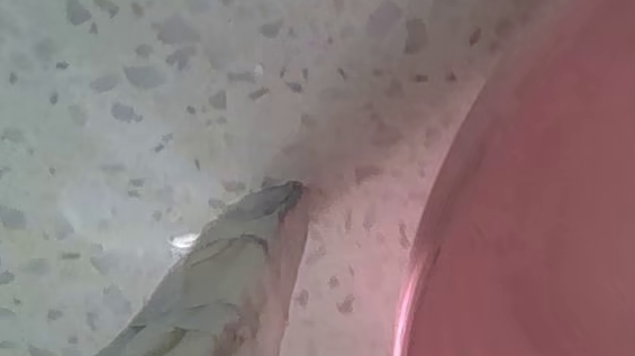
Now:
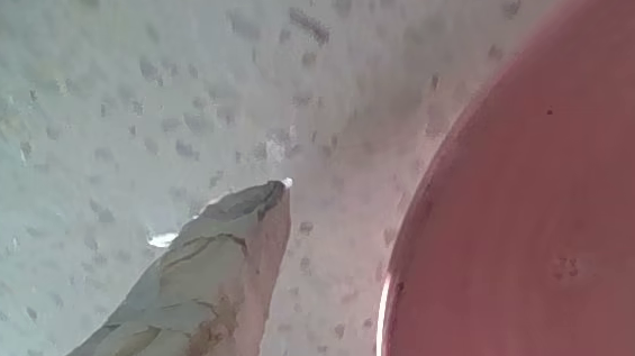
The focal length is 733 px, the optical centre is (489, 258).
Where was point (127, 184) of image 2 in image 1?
[45, 171]
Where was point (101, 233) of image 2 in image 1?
[6, 243]
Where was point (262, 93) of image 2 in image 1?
[224, 28]
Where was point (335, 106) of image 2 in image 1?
[309, 32]
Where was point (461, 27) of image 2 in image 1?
out of view
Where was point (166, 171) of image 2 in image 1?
[99, 144]
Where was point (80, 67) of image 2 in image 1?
out of view
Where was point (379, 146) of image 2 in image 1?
[356, 74]
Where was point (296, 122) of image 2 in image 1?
[263, 59]
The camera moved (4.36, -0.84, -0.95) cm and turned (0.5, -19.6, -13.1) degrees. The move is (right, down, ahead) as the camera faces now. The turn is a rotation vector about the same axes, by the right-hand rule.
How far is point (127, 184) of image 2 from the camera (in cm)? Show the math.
Match in image 1: (45, 171)
Lens distortion: small
Without the rotation = (45, 171) rotated by (-0.5, 19.6, 13.1) degrees = (362, 128)
Shift in x = 362 − 127 = 235 px
Pixels from centre = 362 − 489 = -127 px
Depth = (focal length × move right − pixels from centre × move ahead) / shift = (733 × 4.36 − (-127) × (-0.95)) / 235 = (3195.88 − 120.65) / 235 = 3075.23 / 235 = 13.1 cm
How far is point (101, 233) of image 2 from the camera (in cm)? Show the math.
Match in image 1: (6, 243)
Lens distortion: small
Without the rotation = (6, 243) rotated by (-0.5, 19.6, 13.1) degrees = (320, 183)
Shift in x = 320 − 101 = 219 px
Pixels from centre = 320 − 489 = -169 px
Depth = (focal length × move right − pixels from centre × move ahead) / shift = (733 × 4.36 − (-169) × (-0.95)) / 219 = (3195.88 − 160.55) / 219 = 3035.33 / 219 = 13.9 cm
